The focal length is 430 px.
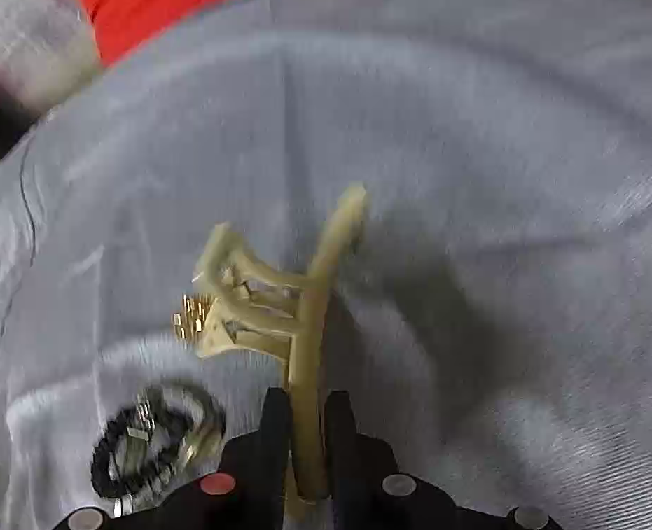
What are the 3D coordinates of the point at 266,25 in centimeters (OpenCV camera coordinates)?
(-5.6, -24.1, 38.3)

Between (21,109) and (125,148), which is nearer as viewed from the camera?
(125,148)

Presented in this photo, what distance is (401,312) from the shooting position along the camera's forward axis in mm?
168

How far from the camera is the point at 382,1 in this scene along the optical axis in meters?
0.303

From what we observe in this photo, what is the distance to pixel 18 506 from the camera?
23.7 centimetres

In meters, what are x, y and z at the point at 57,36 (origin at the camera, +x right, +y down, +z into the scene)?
(-0.598, -0.535, 0.740)

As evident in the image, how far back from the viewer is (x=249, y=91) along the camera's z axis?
0.327 meters

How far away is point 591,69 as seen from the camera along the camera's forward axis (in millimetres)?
171

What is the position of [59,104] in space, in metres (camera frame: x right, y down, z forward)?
(-0.669, -0.421, 0.893)

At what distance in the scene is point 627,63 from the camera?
0.539 feet

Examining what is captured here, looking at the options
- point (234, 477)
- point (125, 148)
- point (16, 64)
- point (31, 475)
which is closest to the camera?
point (234, 477)

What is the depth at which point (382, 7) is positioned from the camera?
11.67 inches

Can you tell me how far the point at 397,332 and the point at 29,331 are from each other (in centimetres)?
37.5

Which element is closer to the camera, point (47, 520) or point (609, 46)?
point (609, 46)

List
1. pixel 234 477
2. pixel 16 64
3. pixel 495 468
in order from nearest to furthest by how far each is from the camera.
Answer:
1. pixel 234 477
2. pixel 495 468
3. pixel 16 64

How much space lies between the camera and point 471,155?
0.185 meters

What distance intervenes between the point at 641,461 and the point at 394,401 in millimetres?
91

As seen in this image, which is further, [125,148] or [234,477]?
[125,148]

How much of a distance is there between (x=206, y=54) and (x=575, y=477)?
0.499 meters

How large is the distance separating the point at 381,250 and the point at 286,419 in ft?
0.328

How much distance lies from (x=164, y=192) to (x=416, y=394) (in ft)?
0.826

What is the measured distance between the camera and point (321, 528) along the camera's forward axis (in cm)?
13.5

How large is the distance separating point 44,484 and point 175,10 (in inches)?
25.61
